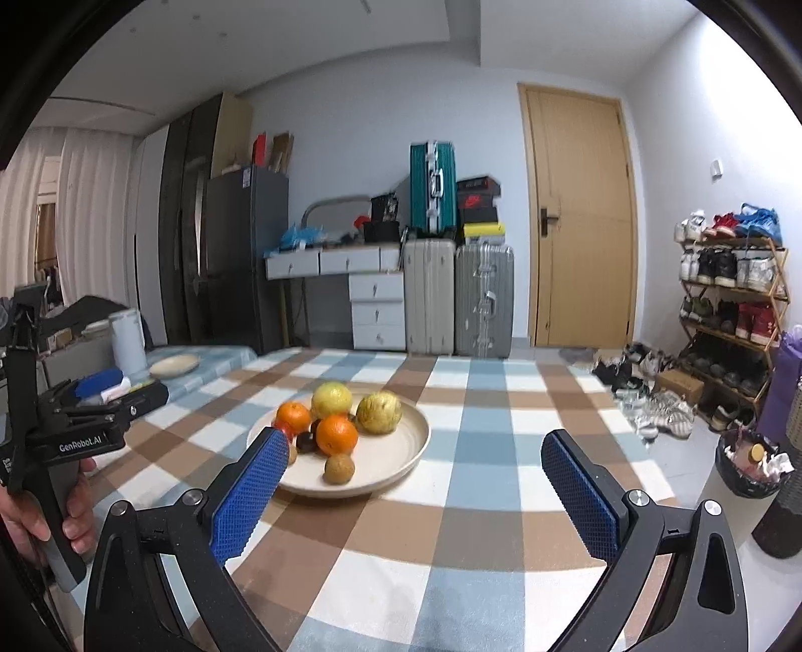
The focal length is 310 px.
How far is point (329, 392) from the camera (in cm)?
36.1
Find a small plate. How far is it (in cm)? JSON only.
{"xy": [176, 365], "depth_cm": 79.8}
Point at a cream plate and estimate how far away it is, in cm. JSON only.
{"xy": [382, 458], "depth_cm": 30.1}
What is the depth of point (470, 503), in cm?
23.8
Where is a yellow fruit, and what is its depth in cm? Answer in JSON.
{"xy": [332, 397], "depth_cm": 35.8}
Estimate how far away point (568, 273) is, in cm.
218.1
